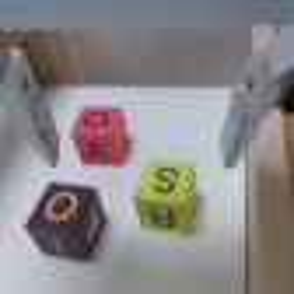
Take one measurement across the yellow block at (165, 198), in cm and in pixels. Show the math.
Real size ~ 4.1 cm
Edge pixels: (161, 226), (171, 163)
Size in pixels = sqrt((171 - 161)**2 + (226 - 163)**2) = 64 px
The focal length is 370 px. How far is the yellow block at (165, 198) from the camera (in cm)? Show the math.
Depth = focal length * real size / size in pixels = 370 * 4.1 / 64 = 23.7 cm
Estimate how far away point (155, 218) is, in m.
0.240
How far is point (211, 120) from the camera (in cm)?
32.5
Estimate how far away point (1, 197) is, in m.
0.290
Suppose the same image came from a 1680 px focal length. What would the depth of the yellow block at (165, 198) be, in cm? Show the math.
Depth = focal length * real size / size in pixels = 1680 * 4.1 / 64 = 107.6 cm
